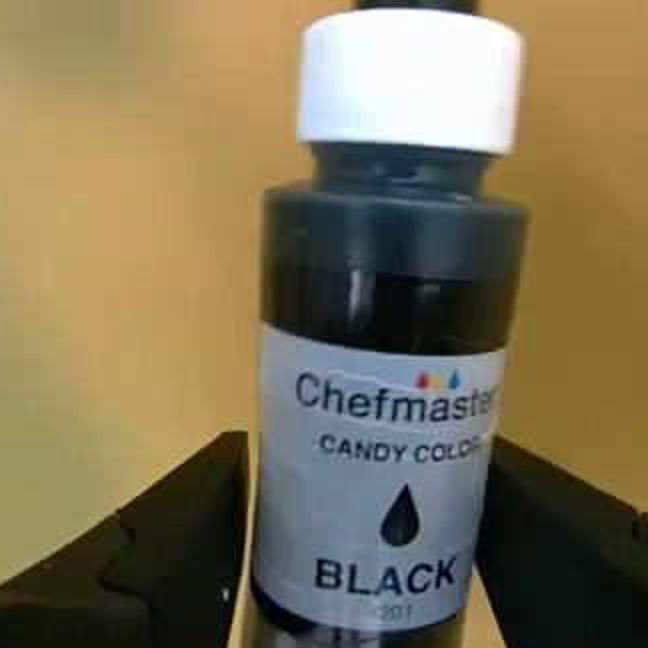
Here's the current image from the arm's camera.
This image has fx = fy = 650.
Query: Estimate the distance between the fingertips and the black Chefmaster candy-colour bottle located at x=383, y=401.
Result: ~1.4 inches
